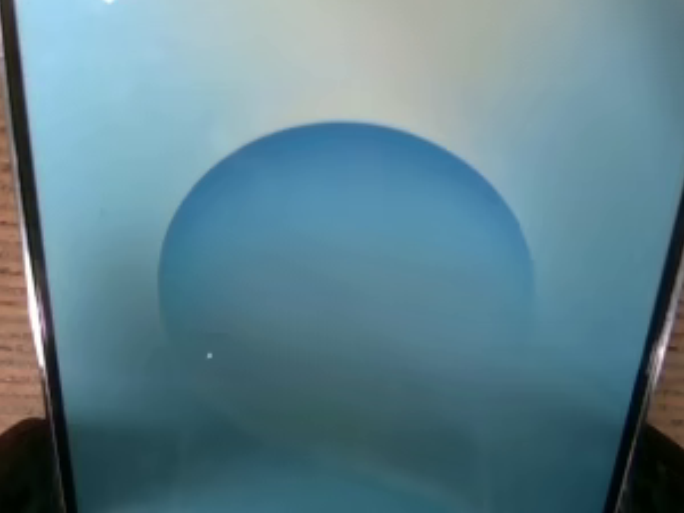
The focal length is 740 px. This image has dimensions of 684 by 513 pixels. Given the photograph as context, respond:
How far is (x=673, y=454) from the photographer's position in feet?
0.276

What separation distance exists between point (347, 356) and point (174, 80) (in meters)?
0.034

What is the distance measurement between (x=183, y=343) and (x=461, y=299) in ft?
0.099

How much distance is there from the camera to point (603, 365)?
0.082 meters

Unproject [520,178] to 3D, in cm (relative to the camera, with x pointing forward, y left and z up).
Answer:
(7.3, -1.8, 0.8)

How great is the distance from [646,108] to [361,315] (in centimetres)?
3.5

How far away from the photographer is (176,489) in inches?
3.54

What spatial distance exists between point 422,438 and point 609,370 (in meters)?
0.022

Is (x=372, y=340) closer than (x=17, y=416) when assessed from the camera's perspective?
Yes

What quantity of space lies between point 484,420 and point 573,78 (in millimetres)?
39

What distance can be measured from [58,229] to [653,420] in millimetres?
77

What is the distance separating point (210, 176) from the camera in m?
0.073

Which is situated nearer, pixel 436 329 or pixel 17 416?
pixel 436 329

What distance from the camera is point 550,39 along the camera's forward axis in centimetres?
6.7

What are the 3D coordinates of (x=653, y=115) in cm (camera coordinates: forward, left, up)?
(7.0, -3.0, 1.4)

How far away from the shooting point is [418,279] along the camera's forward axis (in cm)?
7.7

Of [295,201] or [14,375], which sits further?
[14,375]

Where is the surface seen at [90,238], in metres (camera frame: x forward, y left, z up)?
(0.077, 0.026, 0.002)

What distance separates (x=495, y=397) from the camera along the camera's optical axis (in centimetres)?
8.3

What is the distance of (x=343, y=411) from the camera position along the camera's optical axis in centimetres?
8.4

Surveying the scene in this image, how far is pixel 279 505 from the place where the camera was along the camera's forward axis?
0.091 meters
